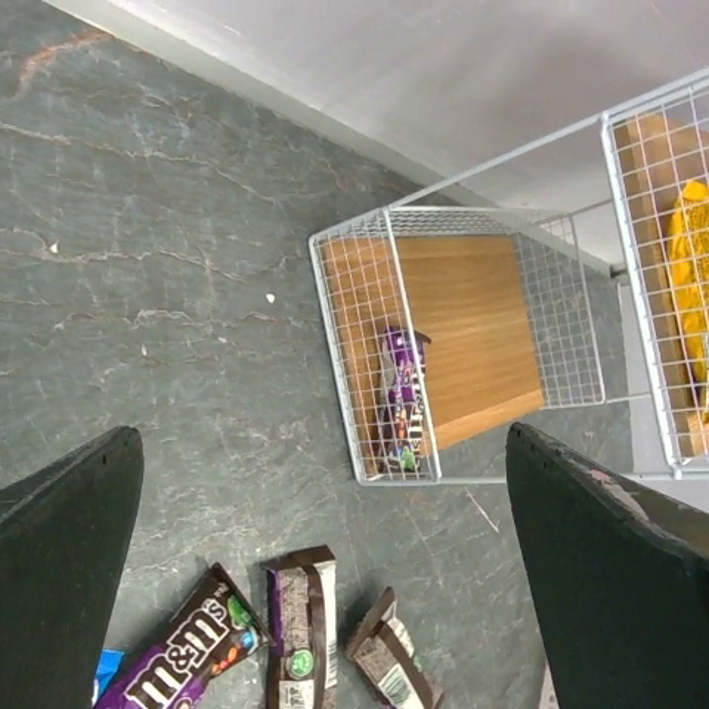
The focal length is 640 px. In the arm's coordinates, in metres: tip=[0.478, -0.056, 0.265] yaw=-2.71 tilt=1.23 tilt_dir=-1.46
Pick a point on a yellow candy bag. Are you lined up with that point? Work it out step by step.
Yellow candy bag: at (703, 229)
Going straight down, the gripper lands at: (1, 474)
Error right in the image ~ 0.236 m
Error up in the image ~ 0.115 m
Image right, in the arm's axes = (cos(yaw), sin(yaw)) = (cos(-2.71), sin(-2.71)) = (-0.908, -0.418)
Image up, in the arm's axes = (-sin(yaw), cos(yaw)) = (0.418, -0.908)
Move = error right * image right + error up * image up = 0.236 * (-0.908, -0.418) + 0.115 * (0.418, -0.908) = (-0.166, -0.203) m
Goal = tip + move = (0.478, -0.056) + (-0.166, -0.203) = (0.312, -0.259) m
Distance to move = sqrt((-0.166)**2 + (-0.203)**2) = 0.262 m
Lined up (within 0.02 m)? 0.262 >= 0.02, so no
